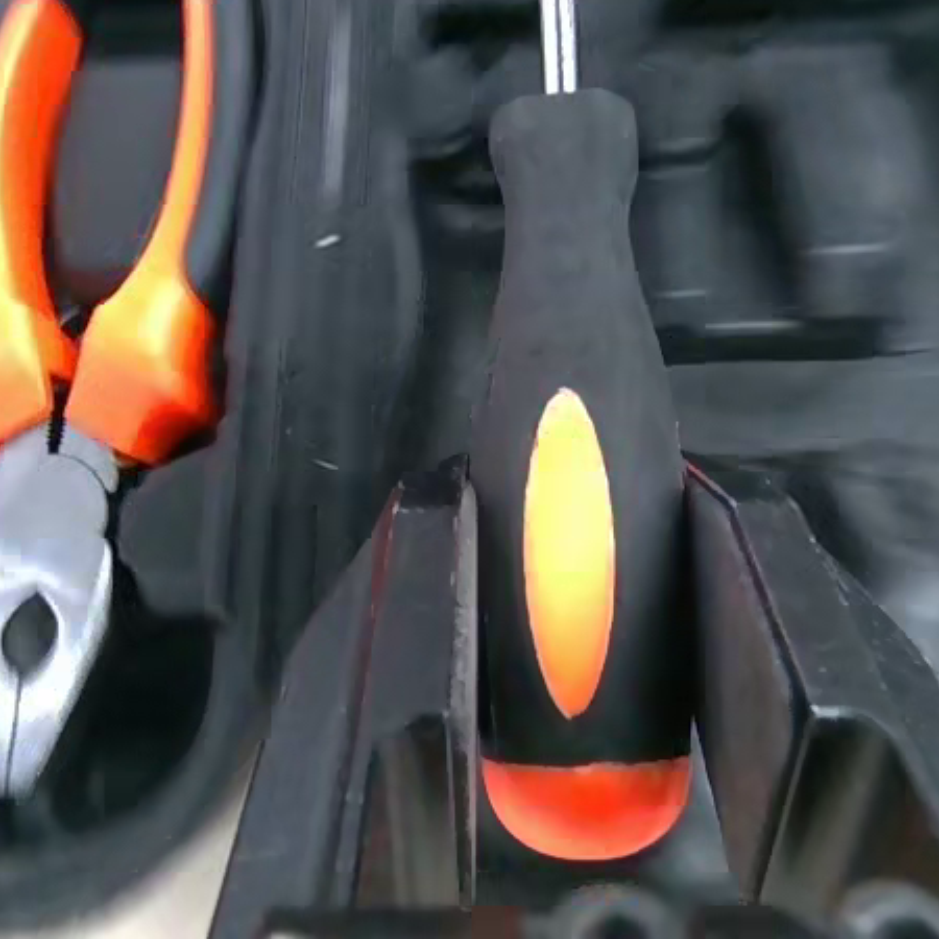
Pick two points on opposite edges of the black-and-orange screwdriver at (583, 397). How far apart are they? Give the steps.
Physical size ≈ 2.0 cm
Endpoints: (482, 402), (671, 394)
Size in the image = √((671 − 482)² + (402 − 394)²) = 189 px
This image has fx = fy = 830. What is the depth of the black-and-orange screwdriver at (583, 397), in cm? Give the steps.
Depth = focal length × physical size ÷ size in the image = 830 × 2.0 ÷ 189 = 8.8 cm
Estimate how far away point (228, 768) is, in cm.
11.2
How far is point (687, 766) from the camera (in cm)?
7.9
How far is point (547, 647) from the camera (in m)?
0.08
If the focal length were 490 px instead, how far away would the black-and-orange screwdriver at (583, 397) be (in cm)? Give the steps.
Depth = focal length × physical size ÷ size in the image = 490 × 2.0 ÷ 189 = 5.2 cm
